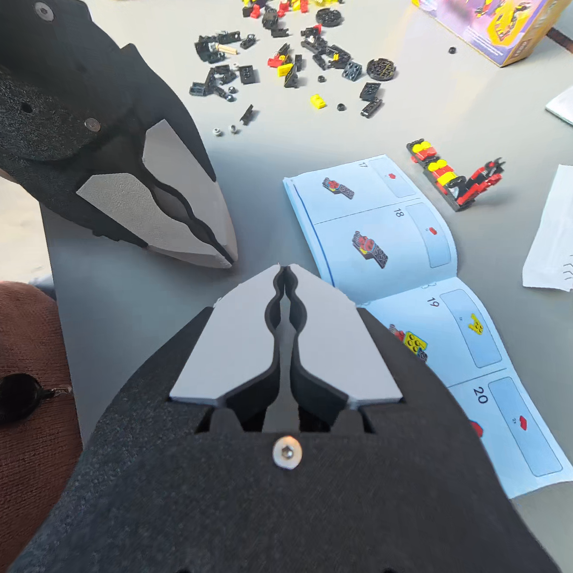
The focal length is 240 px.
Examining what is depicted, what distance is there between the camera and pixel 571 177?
0.698ft

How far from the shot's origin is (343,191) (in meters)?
0.202

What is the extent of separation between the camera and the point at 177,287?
0.189m

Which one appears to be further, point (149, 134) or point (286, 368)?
point (286, 368)

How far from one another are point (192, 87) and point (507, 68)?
348 mm

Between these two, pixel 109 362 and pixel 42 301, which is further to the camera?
pixel 42 301

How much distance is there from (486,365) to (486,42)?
1.148 ft

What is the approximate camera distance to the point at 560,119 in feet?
0.784

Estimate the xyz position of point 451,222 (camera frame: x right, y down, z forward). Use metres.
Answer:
(0.140, -0.054, 0.203)

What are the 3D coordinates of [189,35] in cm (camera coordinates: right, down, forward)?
(-12.1, -31.1, 29.8)

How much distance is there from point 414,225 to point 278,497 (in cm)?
19.0

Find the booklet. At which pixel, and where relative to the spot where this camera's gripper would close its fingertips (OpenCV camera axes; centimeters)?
(403,279), offset (8.8, 0.5, 3.7)

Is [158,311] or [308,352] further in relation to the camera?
[158,311]

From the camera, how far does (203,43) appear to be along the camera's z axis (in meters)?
0.276

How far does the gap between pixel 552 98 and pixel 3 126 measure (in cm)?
44.4

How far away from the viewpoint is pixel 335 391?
6.5 centimetres

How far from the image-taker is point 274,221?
0.207 meters

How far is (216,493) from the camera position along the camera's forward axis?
1.72 inches
